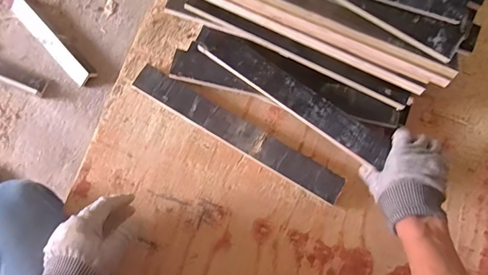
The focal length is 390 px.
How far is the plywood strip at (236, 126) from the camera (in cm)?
63.2
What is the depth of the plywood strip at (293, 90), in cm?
62.6
